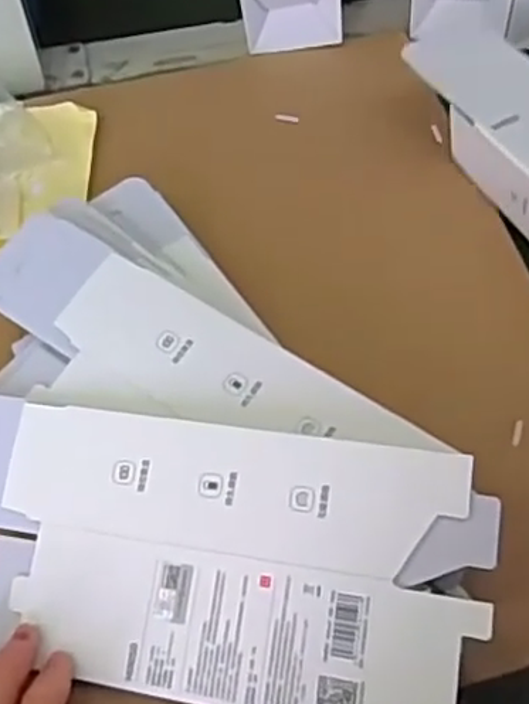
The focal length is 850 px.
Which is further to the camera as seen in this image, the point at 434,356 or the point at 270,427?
the point at 434,356

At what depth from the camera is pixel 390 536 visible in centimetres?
36.9

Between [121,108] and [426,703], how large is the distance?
0.39 metres

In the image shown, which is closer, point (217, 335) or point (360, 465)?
point (360, 465)

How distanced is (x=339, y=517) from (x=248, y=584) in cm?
4.9

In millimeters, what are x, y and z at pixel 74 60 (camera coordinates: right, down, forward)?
(-133, -205, 583)

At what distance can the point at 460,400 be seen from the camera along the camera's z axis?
453 millimetres

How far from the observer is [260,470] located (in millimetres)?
388

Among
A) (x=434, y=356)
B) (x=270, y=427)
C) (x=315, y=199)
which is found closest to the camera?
(x=270, y=427)

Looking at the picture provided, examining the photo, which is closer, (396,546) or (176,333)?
(396,546)

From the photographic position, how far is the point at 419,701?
13.83 inches

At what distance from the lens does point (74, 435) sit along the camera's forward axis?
410 millimetres

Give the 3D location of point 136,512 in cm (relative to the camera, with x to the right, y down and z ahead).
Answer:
(-5.9, 7.4, 39.4)

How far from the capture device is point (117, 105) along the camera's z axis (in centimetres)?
54.6

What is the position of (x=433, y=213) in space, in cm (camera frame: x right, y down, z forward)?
(9.8, -8.1, 49.0)

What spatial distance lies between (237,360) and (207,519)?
0.268 ft

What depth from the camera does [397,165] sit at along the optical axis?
0.53 meters

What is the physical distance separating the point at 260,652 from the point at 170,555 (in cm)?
5.7

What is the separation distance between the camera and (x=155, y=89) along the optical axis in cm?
55.3

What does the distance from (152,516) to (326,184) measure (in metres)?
0.24

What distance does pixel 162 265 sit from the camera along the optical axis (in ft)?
1.50

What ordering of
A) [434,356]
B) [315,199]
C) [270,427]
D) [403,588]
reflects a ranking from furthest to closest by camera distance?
1. [315,199]
2. [434,356]
3. [270,427]
4. [403,588]

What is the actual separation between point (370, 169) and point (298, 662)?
0.30 metres
